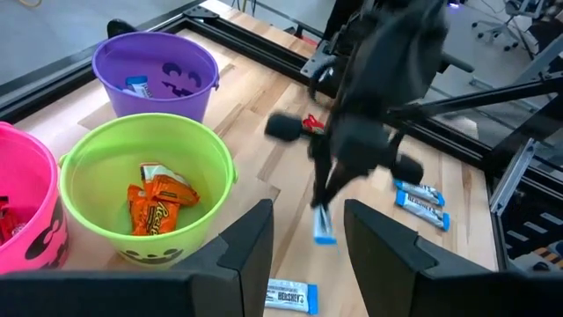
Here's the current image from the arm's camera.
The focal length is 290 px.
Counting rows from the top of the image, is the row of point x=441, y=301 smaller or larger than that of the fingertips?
The row number is larger for point x=441, y=301.

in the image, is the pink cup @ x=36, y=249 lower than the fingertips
Yes.

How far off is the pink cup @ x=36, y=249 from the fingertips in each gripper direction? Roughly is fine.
Head 216 mm to the left, 94 mm down and 98 mm forward.

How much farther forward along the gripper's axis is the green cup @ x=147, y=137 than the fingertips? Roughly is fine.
I'd say 212 mm.

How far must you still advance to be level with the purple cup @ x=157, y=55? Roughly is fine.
The purple cup @ x=157, y=55 is 351 mm ahead.

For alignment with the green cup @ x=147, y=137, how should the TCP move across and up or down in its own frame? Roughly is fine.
To center the green cup @ x=147, y=137 on the tool axis, the gripper moves 165 mm to the left and 29 mm down.

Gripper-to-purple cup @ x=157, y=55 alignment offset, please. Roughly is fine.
Go 200 mm to the left and 59 mm up.

